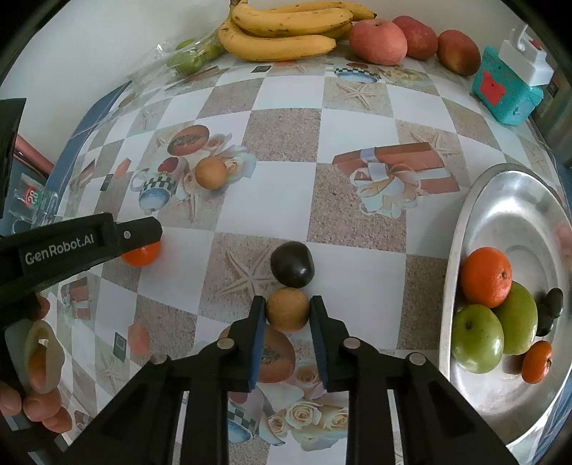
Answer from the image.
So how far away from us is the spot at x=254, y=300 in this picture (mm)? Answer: 112 mm
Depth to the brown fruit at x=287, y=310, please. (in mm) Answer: 107 mm
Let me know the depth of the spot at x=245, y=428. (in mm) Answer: 108 mm
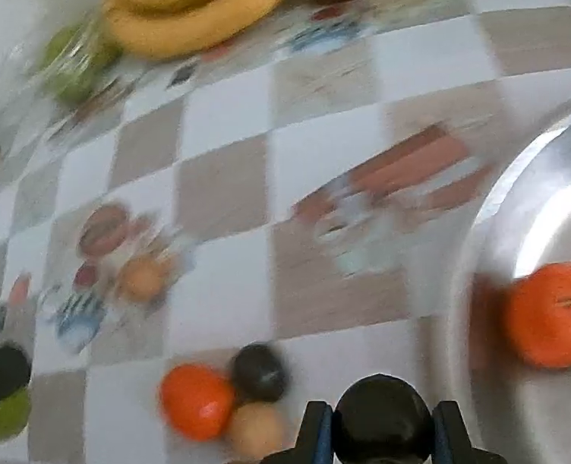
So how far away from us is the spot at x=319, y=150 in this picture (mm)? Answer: 246 mm
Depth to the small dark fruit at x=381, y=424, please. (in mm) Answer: 102 mm
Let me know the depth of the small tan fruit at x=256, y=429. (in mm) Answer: 175 mm
